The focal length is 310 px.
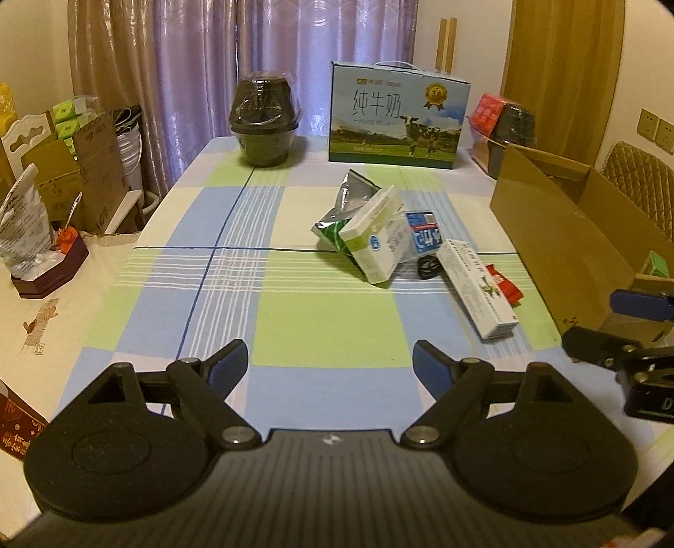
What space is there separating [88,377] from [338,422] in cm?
24.4

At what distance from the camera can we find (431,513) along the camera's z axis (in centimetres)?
3.8

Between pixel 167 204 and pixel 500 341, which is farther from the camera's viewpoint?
pixel 167 204

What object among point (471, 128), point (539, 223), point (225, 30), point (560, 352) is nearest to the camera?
point (560, 352)

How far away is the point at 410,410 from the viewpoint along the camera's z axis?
0.238m

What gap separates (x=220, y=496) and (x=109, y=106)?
6.279 ft

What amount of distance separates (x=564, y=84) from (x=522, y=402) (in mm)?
1024

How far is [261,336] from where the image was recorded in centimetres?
29.2

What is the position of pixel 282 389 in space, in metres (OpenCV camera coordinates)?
(-0.041, 0.102, 0.250)

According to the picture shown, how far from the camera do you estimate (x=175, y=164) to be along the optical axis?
147.0 centimetres

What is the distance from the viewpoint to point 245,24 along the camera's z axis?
1057 mm

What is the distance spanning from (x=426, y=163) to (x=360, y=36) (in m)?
1.008

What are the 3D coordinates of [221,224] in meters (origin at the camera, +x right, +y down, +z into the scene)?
(-0.157, -0.063, 0.429)

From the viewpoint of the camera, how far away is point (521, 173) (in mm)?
399

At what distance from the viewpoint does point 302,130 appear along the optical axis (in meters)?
1.459

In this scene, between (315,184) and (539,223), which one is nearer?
(539,223)

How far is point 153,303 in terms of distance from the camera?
311 mm

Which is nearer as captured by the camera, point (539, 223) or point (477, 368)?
point (477, 368)

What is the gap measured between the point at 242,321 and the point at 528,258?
384 mm

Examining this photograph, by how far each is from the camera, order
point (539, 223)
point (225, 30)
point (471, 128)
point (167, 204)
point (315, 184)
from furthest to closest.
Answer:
point (225, 30) > point (471, 128) > point (315, 184) > point (167, 204) > point (539, 223)

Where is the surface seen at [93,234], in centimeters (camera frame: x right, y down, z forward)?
(-83.5, -12.1, 87.2)

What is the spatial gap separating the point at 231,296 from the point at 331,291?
0.109m

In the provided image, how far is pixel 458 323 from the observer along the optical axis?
0.315 meters
